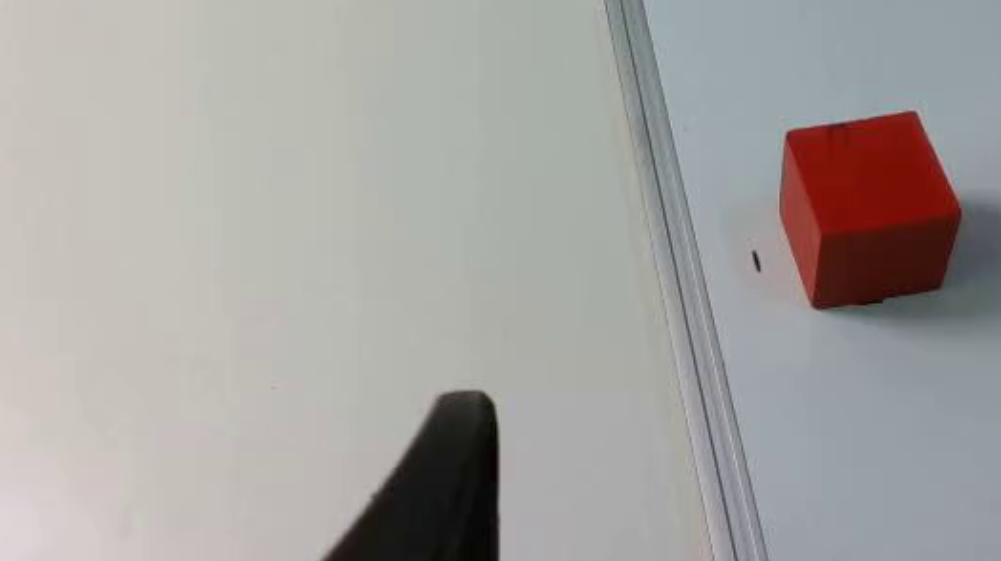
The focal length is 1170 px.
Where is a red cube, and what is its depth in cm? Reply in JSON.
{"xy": [870, 208], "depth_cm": 41.0}
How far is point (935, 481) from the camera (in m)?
0.401
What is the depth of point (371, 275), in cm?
47.4
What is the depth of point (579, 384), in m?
0.436
